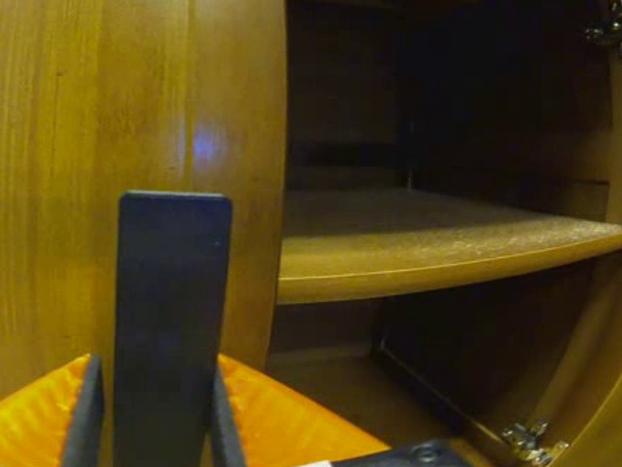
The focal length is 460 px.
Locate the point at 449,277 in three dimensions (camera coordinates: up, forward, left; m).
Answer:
(-0.027, 0.222, -0.071)

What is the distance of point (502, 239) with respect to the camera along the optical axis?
27.4 centimetres

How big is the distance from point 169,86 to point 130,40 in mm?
23

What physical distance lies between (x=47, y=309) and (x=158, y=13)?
12.8 centimetres

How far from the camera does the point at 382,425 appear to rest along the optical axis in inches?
18.85

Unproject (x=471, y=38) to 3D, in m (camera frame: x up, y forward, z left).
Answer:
(0.206, 0.408, -0.181)

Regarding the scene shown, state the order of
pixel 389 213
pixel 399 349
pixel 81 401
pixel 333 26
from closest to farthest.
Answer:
pixel 81 401 < pixel 389 213 < pixel 333 26 < pixel 399 349

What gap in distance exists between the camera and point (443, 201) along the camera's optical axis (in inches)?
17.51

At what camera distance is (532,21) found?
322 millimetres

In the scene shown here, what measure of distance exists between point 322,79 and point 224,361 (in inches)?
17.40

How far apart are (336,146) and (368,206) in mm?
158

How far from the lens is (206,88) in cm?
14.1

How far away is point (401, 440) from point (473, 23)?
486 millimetres

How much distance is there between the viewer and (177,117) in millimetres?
141

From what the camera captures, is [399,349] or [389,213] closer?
[389,213]

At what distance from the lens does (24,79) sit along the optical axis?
0.383ft

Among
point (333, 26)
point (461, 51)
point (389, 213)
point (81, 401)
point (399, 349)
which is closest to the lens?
point (81, 401)

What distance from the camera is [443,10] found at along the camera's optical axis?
0.436 m

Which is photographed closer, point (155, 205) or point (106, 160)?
point (155, 205)

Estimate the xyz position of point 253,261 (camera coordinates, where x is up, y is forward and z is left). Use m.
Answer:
(-0.012, 0.163, 0.020)

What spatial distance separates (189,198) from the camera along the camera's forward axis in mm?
109

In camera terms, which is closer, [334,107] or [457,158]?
[457,158]

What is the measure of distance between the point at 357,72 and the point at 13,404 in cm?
51.7
